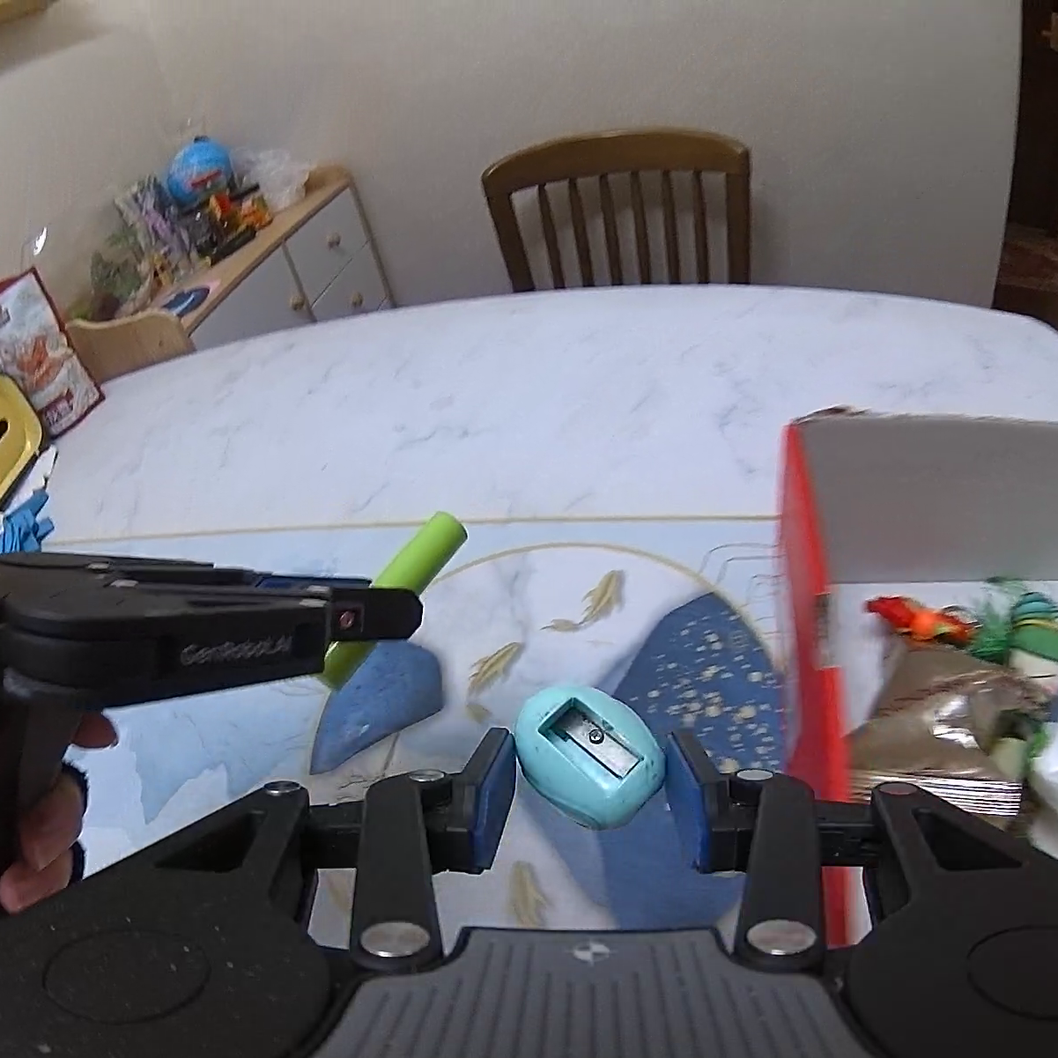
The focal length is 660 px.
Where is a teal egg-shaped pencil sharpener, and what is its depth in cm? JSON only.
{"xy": [590, 761], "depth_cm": 13.4}
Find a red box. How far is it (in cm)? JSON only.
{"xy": [807, 617], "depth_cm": 22.9}
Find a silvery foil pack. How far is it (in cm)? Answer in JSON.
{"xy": [940, 722], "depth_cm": 22.8}
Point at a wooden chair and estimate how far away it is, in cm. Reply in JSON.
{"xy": [621, 153], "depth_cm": 92.1}
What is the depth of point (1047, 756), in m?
0.211
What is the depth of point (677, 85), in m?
0.892
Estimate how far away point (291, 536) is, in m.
0.433
